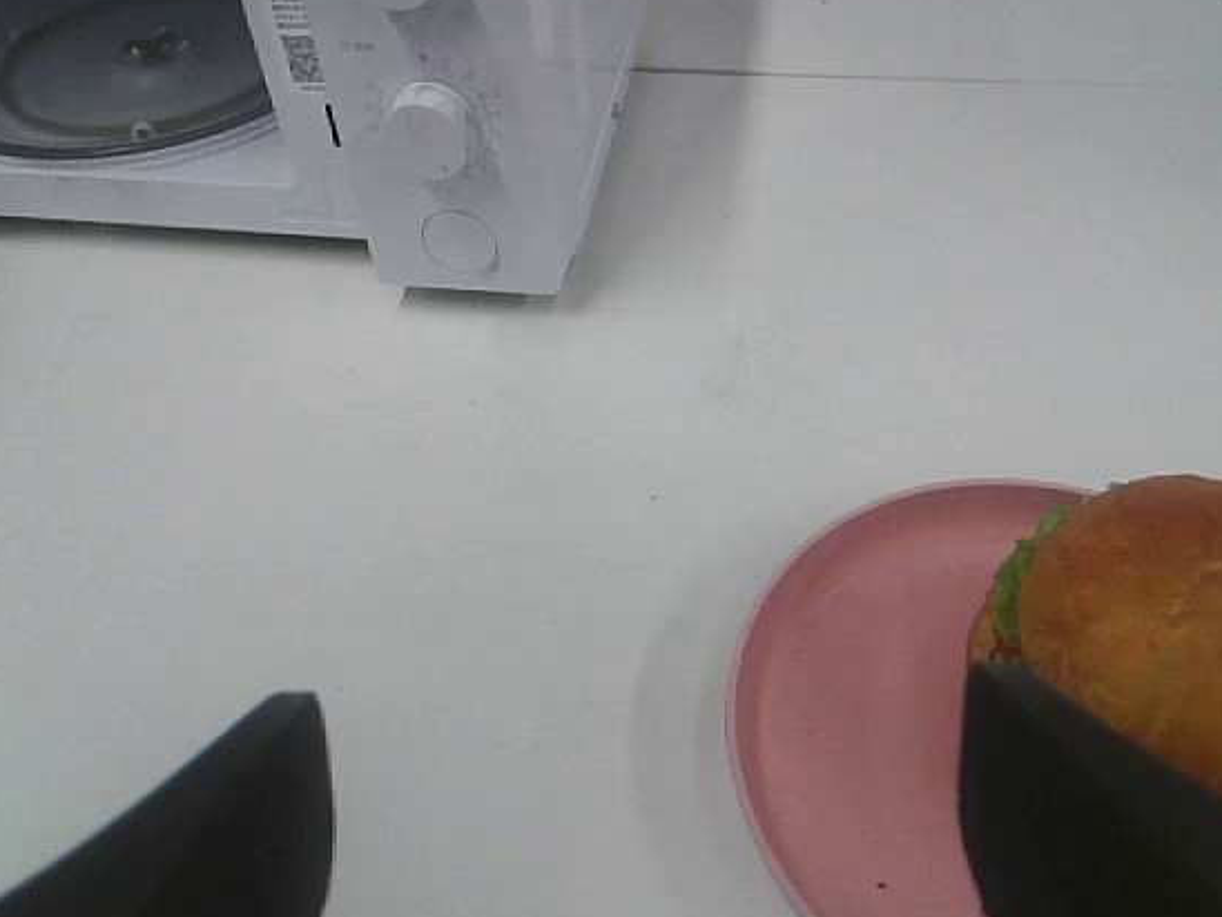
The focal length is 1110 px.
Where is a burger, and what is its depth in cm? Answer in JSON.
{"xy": [1176, 599], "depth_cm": 29.9}
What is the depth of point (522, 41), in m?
0.441
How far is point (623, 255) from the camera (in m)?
0.578
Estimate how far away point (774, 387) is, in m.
0.509
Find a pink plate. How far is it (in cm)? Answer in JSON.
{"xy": [848, 681], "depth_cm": 39.8}
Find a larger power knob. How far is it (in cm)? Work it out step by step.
Location: (433, 134)
Edges: (402, 90), (462, 171)
Span in pixels = √((462 - 402)² + (171 - 90)²) = 101 px
Actual span ≈ 4.0 cm
Distance from the camera = focal length · actual span / span in pixels = 1110 · 4.0 / 101 = 44.0 cm
